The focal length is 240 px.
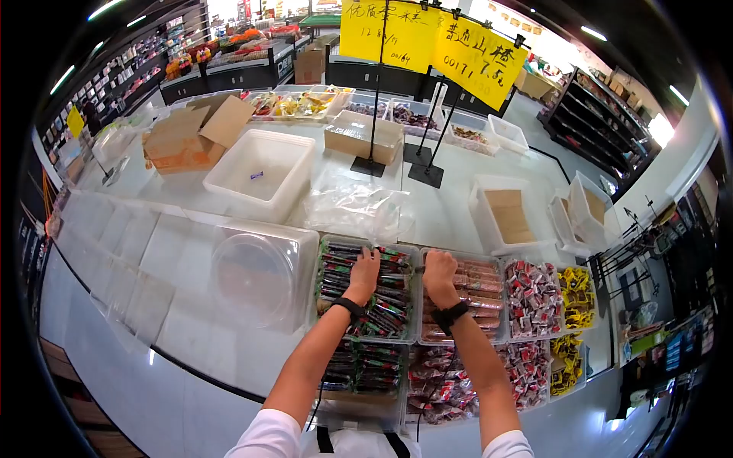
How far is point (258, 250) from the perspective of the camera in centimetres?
50.5

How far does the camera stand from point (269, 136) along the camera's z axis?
69.1 centimetres

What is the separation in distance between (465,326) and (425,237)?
0.417 metres

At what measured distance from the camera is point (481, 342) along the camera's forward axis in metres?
0.371

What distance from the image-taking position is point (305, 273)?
1.973 feet

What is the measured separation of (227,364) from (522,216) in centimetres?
127.1

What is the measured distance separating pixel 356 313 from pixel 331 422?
464mm

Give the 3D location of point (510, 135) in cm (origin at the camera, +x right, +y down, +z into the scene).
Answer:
(96.9, -71.6, 138.1)

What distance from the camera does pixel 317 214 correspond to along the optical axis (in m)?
0.748

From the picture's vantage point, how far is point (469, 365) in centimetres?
36.1

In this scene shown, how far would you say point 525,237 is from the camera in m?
0.823

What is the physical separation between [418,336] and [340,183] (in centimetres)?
56.4

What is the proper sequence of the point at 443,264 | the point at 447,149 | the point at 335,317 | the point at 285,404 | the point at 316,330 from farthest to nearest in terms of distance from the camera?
1. the point at 447,149
2. the point at 443,264
3. the point at 335,317
4. the point at 316,330
5. the point at 285,404

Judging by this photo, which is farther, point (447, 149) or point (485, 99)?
point (447, 149)

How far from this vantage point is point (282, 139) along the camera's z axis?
699 mm

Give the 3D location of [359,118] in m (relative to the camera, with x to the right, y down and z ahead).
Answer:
(-0.070, -0.502, 0.927)

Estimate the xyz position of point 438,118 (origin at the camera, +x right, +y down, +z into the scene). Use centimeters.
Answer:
(38.3, -70.8, 127.8)

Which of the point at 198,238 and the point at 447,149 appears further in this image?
the point at 447,149

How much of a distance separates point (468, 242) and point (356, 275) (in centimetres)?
45.4

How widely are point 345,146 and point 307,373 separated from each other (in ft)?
2.724

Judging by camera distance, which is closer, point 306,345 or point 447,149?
point 306,345

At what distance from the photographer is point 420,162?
96.8 centimetres

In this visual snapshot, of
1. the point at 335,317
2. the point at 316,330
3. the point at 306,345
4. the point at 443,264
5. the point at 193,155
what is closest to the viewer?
the point at 306,345
